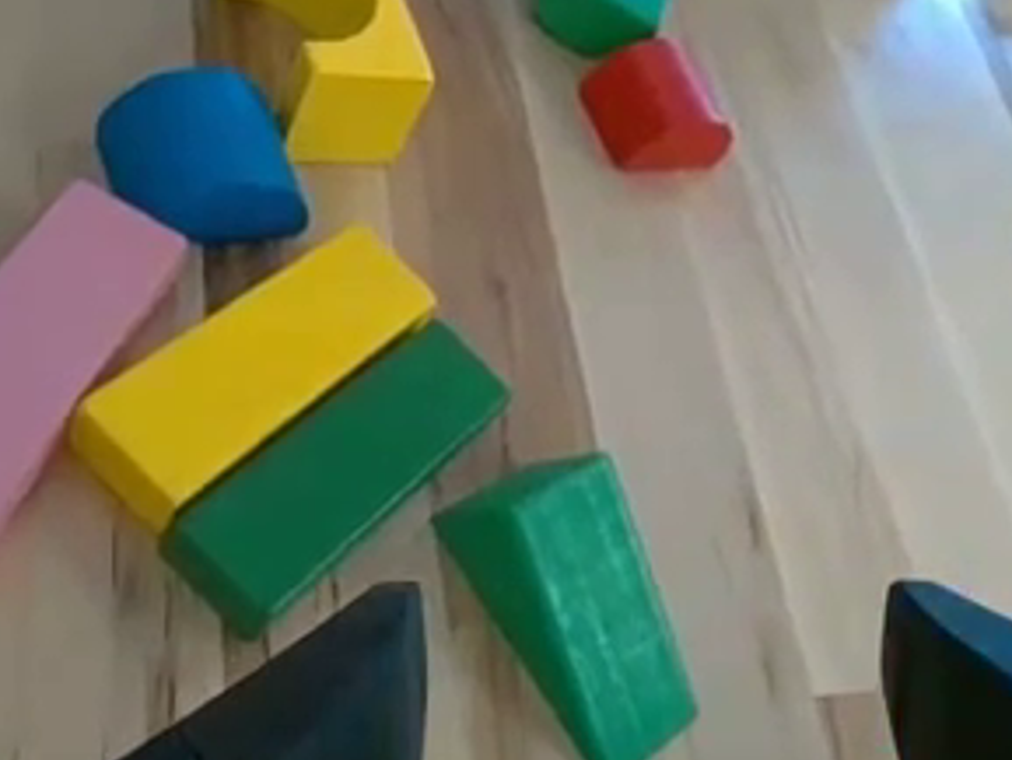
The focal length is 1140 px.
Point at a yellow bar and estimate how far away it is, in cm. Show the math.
Position in the image: (176, 418)
Edge pixels: (211, 320), (290, 419)
Apparent span = sqrt((290 - 211)**2 + (419 - 320)**2) = 127 px
Real span ~ 2.4 cm
Depth = focal length * real span / apparent span = 1140 * 2.4 / 127 = 21.5 cm
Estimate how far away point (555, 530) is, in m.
0.221
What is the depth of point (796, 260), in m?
0.333
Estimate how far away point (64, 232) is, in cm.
20.8
